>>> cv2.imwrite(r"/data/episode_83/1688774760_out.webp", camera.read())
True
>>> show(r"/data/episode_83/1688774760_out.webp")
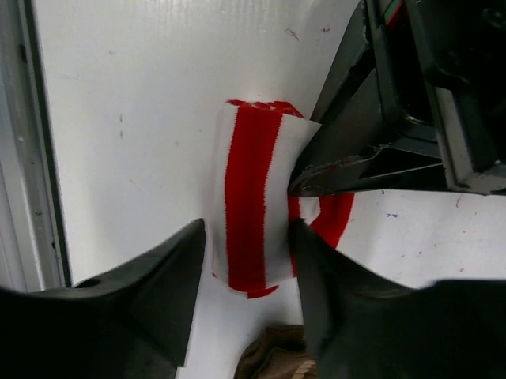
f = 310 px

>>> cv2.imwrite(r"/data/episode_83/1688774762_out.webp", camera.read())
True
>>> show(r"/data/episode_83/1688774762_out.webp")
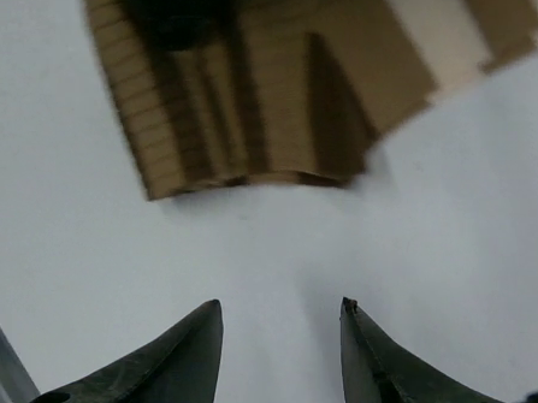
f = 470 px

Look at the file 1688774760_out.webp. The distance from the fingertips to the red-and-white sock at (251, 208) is 0.8 inches.
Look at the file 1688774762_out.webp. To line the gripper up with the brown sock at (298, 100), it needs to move 0.2 inches right.
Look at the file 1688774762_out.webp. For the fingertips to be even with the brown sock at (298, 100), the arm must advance 3.5 inches.
